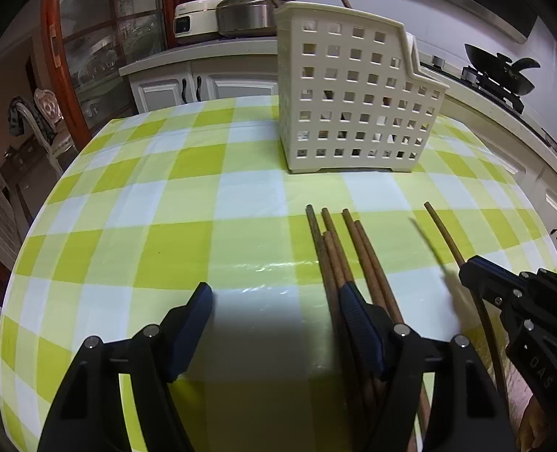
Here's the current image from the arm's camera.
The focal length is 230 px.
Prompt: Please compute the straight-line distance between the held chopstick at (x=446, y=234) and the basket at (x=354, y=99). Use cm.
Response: 12.5

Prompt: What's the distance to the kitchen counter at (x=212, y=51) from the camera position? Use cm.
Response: 47.2

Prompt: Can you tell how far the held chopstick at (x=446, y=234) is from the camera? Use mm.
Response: 136

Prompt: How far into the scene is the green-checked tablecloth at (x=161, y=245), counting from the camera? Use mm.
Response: 156

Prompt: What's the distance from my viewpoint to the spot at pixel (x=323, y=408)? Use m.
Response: 0.089

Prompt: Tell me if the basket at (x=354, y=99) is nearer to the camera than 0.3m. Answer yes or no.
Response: yes

